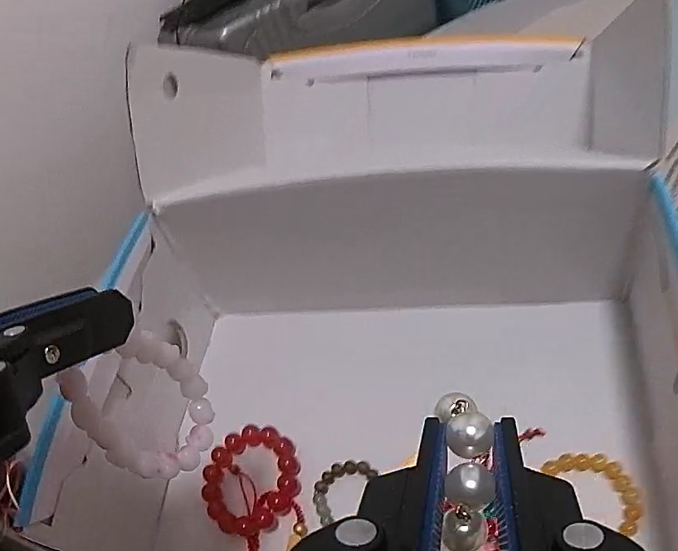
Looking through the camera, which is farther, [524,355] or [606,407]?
[524,355]

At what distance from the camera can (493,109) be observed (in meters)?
0.479

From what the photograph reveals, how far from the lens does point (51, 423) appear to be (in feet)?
0.805

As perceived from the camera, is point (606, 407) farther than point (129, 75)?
No

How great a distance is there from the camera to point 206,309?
41.5cm

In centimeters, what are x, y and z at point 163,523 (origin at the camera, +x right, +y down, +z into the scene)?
(-13.2, 16.5, 31.5)

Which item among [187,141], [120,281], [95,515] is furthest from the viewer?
[187,141]

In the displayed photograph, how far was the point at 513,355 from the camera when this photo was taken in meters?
0.327

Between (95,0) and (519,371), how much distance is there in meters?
0.872

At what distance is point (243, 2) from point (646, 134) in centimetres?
65.2

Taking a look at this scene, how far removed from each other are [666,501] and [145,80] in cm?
44.7

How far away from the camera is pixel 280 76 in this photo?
53.0 centimetres

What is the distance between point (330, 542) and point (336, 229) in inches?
10.84

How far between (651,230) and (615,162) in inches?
1.81

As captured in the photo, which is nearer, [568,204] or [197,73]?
[568,204]

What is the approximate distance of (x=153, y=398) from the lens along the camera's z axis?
13.38 inches

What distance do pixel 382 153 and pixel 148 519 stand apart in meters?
0.403

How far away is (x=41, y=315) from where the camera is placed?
5.33 inches

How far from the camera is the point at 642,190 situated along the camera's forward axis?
0.852 feet

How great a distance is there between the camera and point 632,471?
246 millimetres

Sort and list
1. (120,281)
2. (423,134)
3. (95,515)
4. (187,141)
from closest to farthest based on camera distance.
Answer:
(95,515) → (120,281) → (187,141) → (423,134)

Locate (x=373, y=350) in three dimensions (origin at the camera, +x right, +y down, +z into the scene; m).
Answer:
(0.024, 0.053, 0.362)

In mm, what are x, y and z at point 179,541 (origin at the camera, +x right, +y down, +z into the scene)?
(-118, 172, 302)
